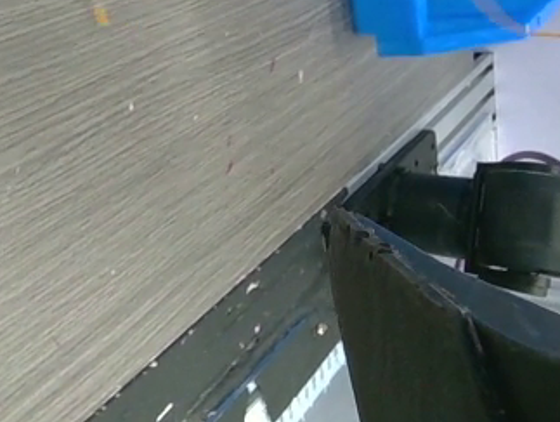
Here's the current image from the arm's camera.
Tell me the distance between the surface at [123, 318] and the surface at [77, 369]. roughly 3.4 centimetres
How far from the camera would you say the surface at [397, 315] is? roughly 11.1 centimetres
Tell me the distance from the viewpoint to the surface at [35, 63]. roughly 26.1 centimetres
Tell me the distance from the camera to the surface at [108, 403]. roughly 32.5 centimetres
